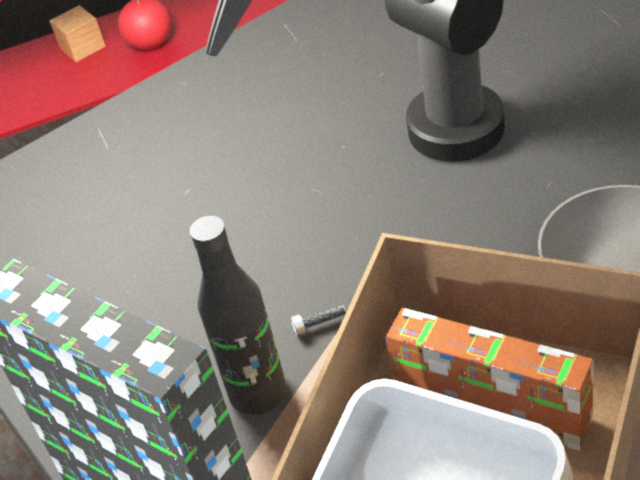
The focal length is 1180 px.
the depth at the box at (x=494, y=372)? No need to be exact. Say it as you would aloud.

one hundred five centimetres

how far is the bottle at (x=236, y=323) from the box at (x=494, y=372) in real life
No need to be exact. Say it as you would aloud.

twenty-four centimetres

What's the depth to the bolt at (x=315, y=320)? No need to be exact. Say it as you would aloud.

one hundred twenty-two centimetres

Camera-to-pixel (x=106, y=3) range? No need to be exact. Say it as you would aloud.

two hundred seventy-eight centimetres

